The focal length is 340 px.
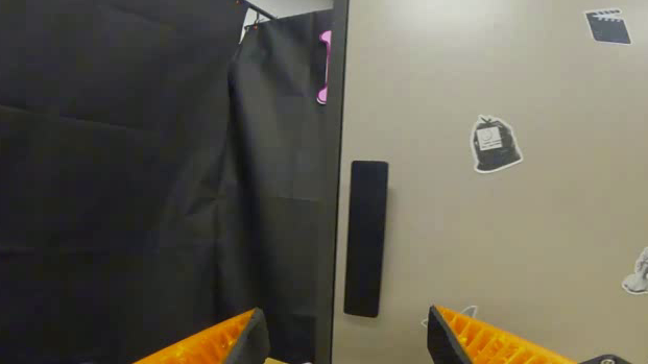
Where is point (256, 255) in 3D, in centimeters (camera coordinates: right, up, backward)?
(-23.5, -28.6, -110.8)

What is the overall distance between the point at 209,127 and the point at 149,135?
237mm

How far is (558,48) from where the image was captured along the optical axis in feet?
0.716

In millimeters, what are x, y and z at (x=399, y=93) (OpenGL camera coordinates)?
(68, 91, -286)

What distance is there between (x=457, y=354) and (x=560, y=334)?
0.695ft

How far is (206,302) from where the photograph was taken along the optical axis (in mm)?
1029

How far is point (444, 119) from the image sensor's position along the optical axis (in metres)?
0.268

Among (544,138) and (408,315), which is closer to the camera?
(544,138)

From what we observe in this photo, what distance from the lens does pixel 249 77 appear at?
122.6 centimetres

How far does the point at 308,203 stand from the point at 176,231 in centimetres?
44.9

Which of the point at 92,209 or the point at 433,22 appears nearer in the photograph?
the point at 433,22

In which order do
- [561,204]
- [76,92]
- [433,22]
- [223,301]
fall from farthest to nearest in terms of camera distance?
[223,301] → [76,92] → [433,22] → [561,204]

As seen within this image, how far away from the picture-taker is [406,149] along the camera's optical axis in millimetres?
282

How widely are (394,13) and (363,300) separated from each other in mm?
307

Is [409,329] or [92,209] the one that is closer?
[409,329]

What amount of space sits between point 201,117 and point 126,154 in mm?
332

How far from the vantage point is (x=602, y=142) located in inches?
8.03

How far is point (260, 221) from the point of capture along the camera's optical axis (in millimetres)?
1119

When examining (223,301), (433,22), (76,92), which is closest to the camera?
(433,22)

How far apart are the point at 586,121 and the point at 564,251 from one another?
0.414ft

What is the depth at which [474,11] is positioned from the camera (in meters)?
0.253

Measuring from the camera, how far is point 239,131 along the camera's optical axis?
1.189 metres

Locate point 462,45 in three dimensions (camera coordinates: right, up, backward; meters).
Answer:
(0.125, 0.140, -0.259)
